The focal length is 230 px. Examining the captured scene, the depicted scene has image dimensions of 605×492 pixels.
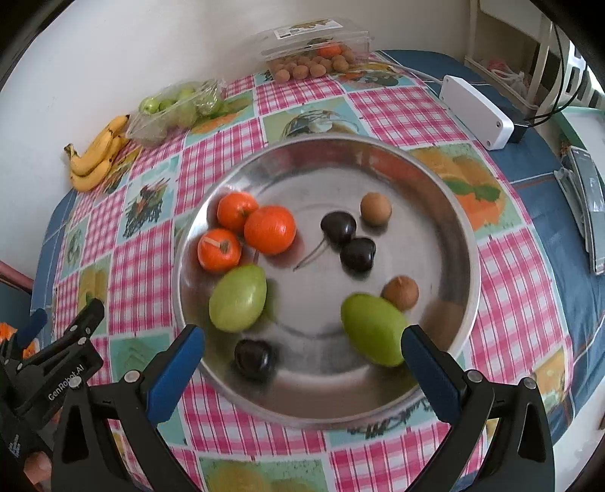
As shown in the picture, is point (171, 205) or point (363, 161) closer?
point (363, 161)

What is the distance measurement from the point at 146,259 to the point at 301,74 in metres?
0.359

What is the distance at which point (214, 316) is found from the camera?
0.505ft

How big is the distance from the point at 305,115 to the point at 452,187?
197mm

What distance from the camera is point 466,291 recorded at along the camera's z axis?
126mm

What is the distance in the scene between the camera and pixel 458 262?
140mm

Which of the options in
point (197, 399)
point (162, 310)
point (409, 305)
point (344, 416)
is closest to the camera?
point (344, 416)

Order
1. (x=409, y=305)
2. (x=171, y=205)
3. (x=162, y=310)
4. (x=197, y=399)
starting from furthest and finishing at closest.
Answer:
(x=171, y=205), (x=162, y=310), (x=197, y=399), (x=409, y=305)

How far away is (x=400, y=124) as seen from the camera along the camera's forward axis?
22.6 cm

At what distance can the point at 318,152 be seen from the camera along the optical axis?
7.94 inches

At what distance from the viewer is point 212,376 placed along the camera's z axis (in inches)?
5.40

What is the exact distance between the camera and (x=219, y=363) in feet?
0.497

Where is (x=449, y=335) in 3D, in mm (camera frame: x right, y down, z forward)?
(96, 49, 123)

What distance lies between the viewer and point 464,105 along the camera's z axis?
19.3 centimetres

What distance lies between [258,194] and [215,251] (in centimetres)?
7.6

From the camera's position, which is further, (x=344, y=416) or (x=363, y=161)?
(x=363, y=161)

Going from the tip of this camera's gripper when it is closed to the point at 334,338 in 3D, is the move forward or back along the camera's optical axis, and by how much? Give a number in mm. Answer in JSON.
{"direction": "forward", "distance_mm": 35}

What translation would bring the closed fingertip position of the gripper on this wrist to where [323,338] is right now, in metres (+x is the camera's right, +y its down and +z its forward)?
(0.015, 0.022, 0.036)

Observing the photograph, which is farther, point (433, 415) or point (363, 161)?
point (363, 161)

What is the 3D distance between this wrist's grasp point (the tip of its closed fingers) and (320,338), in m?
0.045

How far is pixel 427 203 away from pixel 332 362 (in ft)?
0.479

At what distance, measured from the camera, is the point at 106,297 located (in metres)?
0.228

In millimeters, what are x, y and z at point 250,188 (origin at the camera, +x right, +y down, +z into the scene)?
(-50, -69, 212)

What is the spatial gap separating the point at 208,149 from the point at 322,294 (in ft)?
0.806

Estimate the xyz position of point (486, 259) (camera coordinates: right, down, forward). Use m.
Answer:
(0.160, 0.000, 0.155)

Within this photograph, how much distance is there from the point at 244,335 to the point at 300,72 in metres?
0.386

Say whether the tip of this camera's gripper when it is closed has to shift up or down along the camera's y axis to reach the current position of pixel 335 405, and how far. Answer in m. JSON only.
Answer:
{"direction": "down", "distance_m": 0.059}
